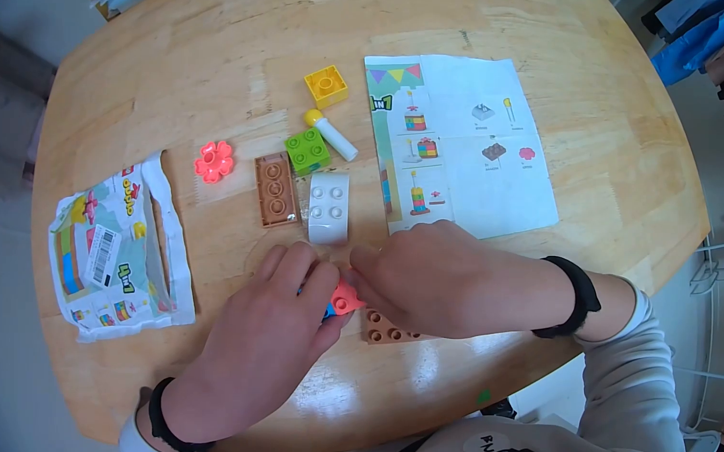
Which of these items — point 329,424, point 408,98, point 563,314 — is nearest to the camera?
point 563,314

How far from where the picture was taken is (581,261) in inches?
10.01

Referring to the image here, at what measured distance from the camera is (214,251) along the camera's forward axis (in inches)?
9.75

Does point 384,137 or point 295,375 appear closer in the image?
point 295,375

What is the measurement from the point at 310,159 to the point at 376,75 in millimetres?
117

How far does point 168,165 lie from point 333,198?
18.9 cm

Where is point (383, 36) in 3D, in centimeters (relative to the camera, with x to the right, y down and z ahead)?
(2.1, -21.3, 28.2)

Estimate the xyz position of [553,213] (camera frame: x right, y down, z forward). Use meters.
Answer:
(0.198, -0.012, 0.259)

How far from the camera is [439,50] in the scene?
0.283m

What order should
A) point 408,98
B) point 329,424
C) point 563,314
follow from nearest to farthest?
point 563,314 < point 329,424 < point 408,98

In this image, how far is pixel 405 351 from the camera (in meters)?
0.239

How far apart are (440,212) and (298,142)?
0.456ft

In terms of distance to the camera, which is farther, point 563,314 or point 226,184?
point 226,184

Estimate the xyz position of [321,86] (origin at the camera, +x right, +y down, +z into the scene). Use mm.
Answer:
(-40, -130, 252)

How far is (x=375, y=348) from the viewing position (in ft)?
0.780

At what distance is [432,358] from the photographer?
237 millimetres

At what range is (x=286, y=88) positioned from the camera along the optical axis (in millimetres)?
271

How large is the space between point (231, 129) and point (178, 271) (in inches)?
5.84

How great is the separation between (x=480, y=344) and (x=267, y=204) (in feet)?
0.748

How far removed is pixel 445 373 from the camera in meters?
0.234

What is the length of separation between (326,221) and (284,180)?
2.23 inches

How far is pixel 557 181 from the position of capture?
0.865 ft

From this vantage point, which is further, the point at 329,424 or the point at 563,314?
the point at 329,424
